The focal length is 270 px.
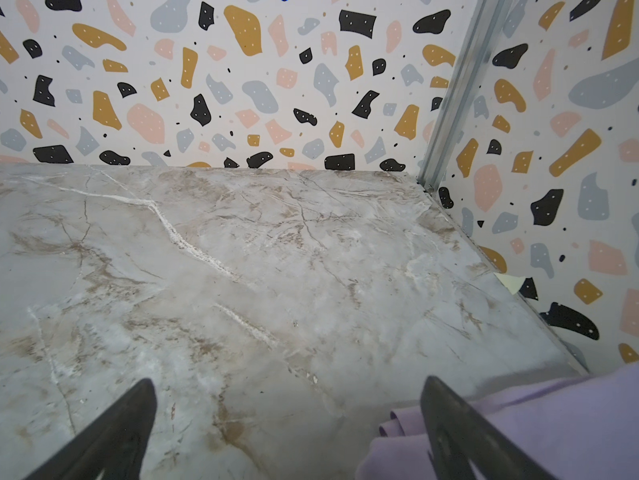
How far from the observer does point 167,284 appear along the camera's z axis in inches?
9.56

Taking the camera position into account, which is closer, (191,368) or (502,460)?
(502,460)

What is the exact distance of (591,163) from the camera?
30.4 cm

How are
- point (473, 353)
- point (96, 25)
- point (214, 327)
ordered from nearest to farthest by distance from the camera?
1. point (214, 327)
2. point (473, 353)
3. point (96, 25)

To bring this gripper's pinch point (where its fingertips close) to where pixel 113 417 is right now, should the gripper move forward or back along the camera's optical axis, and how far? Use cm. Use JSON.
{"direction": "back", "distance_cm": 2.6}

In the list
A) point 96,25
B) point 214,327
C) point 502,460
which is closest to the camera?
point 502,460

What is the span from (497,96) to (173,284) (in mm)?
480

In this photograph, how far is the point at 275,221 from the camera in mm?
341

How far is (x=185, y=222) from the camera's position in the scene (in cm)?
31.8

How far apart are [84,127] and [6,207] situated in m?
0.17

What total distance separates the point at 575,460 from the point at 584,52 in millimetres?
351

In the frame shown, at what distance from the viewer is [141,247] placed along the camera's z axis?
0.901 ft

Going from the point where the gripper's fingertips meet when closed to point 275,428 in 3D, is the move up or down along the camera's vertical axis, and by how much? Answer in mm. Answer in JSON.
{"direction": "down", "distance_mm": 64}

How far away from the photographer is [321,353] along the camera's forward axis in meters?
0.22

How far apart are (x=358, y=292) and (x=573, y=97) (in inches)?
11.93

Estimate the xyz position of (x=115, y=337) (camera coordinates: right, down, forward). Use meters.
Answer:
(-0.163, 0.072, 0.197)

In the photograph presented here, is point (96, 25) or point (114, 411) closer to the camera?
point (114, 411)

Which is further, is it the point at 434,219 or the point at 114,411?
the point at 434,219

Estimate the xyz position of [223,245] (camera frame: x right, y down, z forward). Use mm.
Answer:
(-110, 6, 295)

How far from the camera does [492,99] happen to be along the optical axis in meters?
0.41

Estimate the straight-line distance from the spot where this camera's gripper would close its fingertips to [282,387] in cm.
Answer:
11.0

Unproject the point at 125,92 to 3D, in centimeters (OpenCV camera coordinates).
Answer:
(-29.9, -21.3, 37.9)

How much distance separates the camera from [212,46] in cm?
36.9

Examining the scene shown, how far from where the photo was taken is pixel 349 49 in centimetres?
40.3

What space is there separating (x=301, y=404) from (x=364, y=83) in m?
0.43

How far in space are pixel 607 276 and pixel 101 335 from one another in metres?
0.46

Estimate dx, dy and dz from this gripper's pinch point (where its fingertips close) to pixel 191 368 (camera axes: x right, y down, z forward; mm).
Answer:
(-83, 39, 96)
